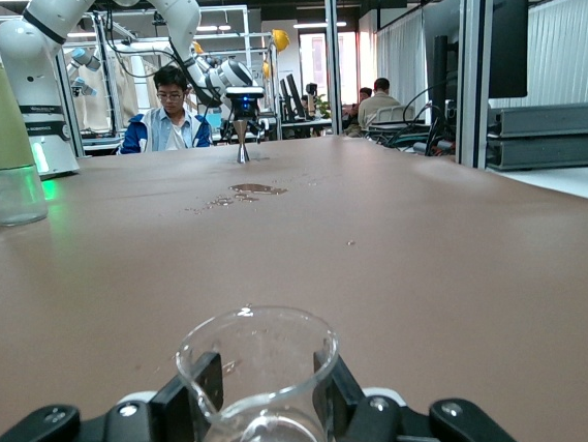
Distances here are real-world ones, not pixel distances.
Q1. Find the distance between the spot at pixel 198,124 and the spot at pixel 480,361.
A1. 245.7 centimeters

Q2. Given the spot at pixel 315,270 and the spot at pixel 198,124, return the one farther from the camera.
A2. The spot at pixel 198,124

Q3. Of the spot at pixel 480,361 and the spot at pixel 316,271, which is a longer way from the camera?
A3. The spot at pixel 316,271

Q4. How far would I have to move to get from the spot at pixel 175,127 to the spot at pixel 276,210 in a straight line?
A4. 203.3 centimeters

Q5. Depth to the spot at pixel 175,127, please.
A5. 241.1 centimeters

Q6. What's the depth to the spot at pixel 276,210?
A6. 57.9 centimeters

Q7. Straight-line distance, the spot at pixel 315,270 to the spot at pixel 137,161?
A7. 118.8 centimeters

Q8. How far does the spot at pixel 137,161 lie from the point of view of this shot?
A8. 137.6 centimeters

